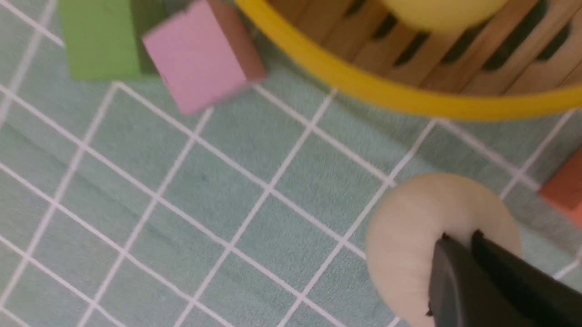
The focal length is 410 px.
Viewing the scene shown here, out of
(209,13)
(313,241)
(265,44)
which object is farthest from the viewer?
(313,241)

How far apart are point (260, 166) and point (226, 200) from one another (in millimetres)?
27

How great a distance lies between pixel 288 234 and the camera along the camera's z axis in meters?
0.226

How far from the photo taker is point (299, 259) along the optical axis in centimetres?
22.7

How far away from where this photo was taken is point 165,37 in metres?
0.171

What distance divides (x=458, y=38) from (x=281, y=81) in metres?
0.085

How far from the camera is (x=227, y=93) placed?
183 mm

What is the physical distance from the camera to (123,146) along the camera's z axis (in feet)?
0.741

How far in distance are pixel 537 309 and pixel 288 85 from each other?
0.157 m

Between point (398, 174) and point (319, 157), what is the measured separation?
0.137ft

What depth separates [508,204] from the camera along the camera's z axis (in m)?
0.211

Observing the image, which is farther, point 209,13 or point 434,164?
point 434,164

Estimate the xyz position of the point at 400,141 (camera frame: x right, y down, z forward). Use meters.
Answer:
(0.051, -0.015, 0.209)

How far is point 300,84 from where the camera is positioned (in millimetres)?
208

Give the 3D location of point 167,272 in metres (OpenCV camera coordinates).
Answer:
(-0.076, 0.059, 0.238)

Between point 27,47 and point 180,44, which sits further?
point 27,47

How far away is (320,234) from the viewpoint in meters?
0.224

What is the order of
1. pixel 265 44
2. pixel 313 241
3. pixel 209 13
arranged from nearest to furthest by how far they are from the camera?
pixel 209 13, pixel 265 44, pixel 313 241

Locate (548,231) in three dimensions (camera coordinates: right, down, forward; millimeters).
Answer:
(126, 31, 209)

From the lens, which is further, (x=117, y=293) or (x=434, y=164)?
(x=117, y=293)

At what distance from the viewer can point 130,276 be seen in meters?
0.241

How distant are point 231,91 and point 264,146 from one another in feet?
0.147

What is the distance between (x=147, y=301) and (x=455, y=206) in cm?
19.3
